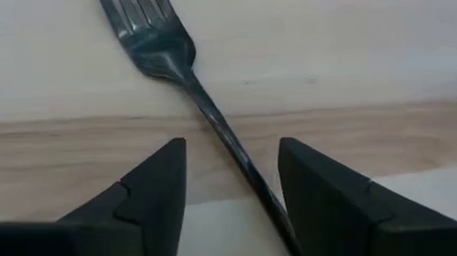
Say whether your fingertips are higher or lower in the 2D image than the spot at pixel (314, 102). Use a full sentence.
In the 2D image, the fingertips appear lower than the spot at pixel (314, 102).
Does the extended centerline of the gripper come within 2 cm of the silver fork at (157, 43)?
no
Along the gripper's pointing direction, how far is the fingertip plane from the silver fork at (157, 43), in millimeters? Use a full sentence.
The forward distance from the fingertips along the approach axis to the silver fork at (157, 43) is 32 mm.
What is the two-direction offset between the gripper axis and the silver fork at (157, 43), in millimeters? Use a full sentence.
To line the gripper up with the silver fork at (157, 43) in its own frame, it should move 28 mm left and 30 mm up.
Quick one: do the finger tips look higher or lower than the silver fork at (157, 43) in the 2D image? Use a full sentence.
In the 2D image, the finger tips appear lower than the silver fork at (157, 43).
